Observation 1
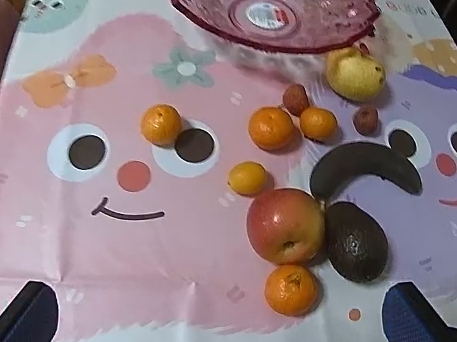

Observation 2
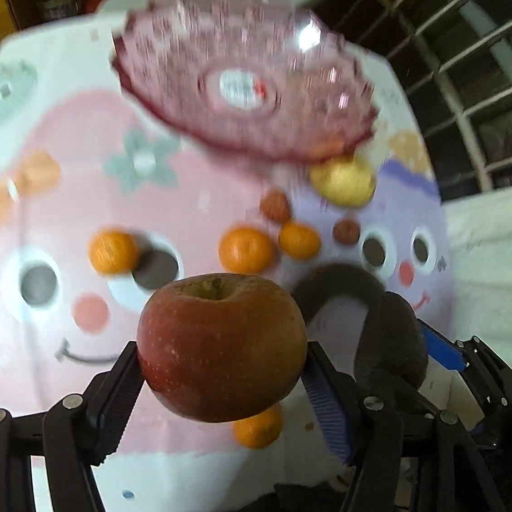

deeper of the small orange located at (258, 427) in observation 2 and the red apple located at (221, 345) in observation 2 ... small orange
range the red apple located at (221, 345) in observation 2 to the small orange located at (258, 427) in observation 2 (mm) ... 179
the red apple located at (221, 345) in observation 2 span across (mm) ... 61
